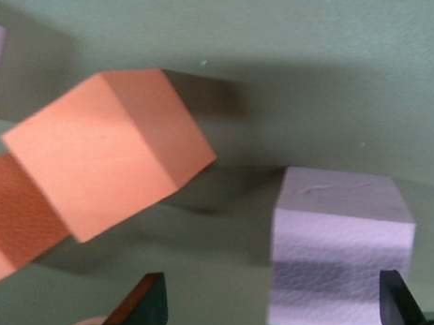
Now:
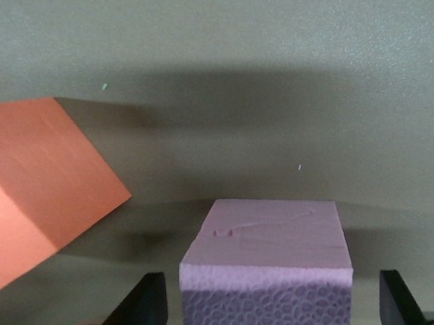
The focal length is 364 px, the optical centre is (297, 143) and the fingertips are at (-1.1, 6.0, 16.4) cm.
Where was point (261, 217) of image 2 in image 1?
[332, 182]
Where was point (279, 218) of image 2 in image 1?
[346, 185]
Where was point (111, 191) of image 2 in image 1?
[204, 151]
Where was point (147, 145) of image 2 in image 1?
[233, 116]
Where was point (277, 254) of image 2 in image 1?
[351, 209]
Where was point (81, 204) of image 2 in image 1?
[186, 158]
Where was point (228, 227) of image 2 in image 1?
[305, 187]
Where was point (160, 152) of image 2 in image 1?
[244, 122]
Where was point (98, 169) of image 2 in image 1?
[194, 132]
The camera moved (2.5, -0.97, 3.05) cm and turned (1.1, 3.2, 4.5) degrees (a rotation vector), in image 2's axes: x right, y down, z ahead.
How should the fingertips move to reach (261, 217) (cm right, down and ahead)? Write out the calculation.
Match in image 1: (332, 182)
Lens distortion: small
Without the rotation = (332, 182) rotated by (-1.1, -3.2, -4.5) degrees = (315, 187)
Shift in x = 315 - 261 = 54 px
Pixels from centre = 315 - 297 = 18 px
Depth = (focal length * move right - pixels from centre * move ahead) / shift = (364 * 2.5 - 18 * 3.05) / 54 = (910 - 54.9) / 54 = 855.1 / 54 = 15.8 cm
Right of the camera = (x - centre x) * depth / focal length = (261 - 297) * 15.8 / 364 = -1.6 cm
Down from the camera = (y - centre y) * depth / focal length = (217 - 143) * 15.8 / 364 = 3.2 cm
Offset = (right, down, depth) - fingertips = (-1.6, 3.2, 15.8) - (-1.1, 6.0, 16.4) = (-0.5, -2.8, -0.6) cm
Between the fingers? no
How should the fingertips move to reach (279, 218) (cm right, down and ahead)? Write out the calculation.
Match in image 1: (346, 185)
Lens distortion: small
Without the rotation = (346, 185) rotated by (-1.1, -3.2, -4.5) degrees = (329, 189)
Shift in x = 329 - 279 = 50 px
Pixels from centre = 329 - 297 = 32 px
Depth = (focal length * move right - pixels from centre * move ahead) / shift = (364 * 2.5 - 32 * 3.05) / 50 = (910 - 97.6) / 50 = 812.4 / 50 = 16.2 cm
Right of the camera = (x - centre x) * depth / focal length = (279 - 297) * 16.2 / 364 = -0.8 cm
Down from the camera = (y - centre y) * depth / focal length = (218 - 143) * 16.2 / 364 = 3.3 cm
Offset = (right, down, depth) - fingertips = (-0.8, 3.3, 16.2) - (-1.1, 6.0, 16.4) = (0.3, -2.7, -0.2) cm
Between the fingers? no
